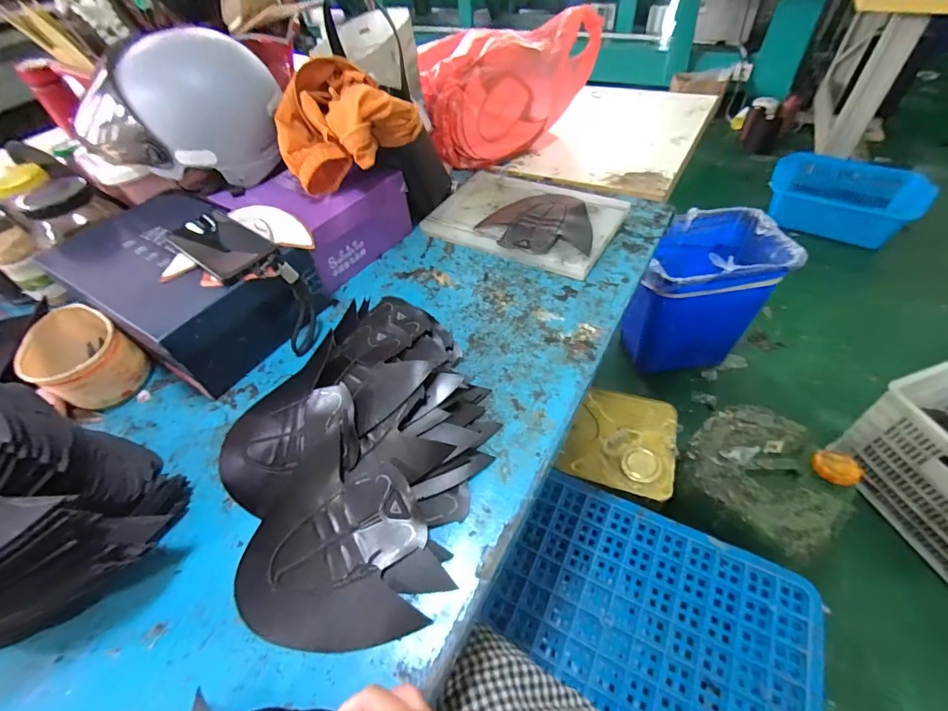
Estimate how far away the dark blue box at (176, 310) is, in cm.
60.9
